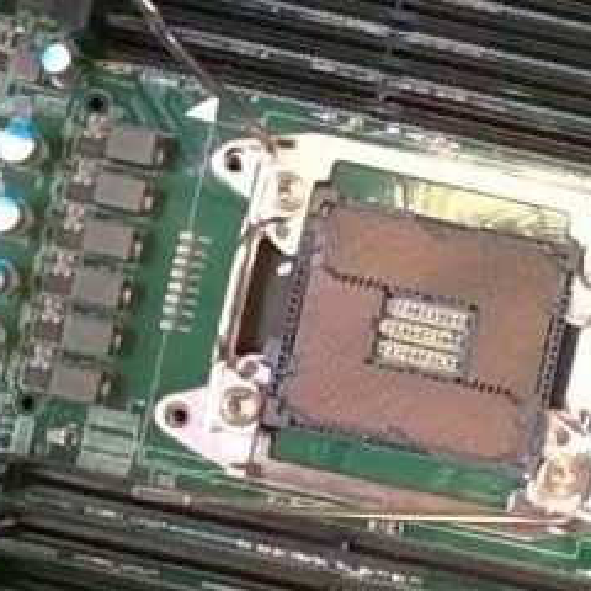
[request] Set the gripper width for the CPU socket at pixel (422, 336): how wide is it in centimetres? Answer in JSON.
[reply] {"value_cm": 5.8}
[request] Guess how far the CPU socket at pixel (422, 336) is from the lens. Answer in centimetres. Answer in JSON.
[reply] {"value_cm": 21.0}
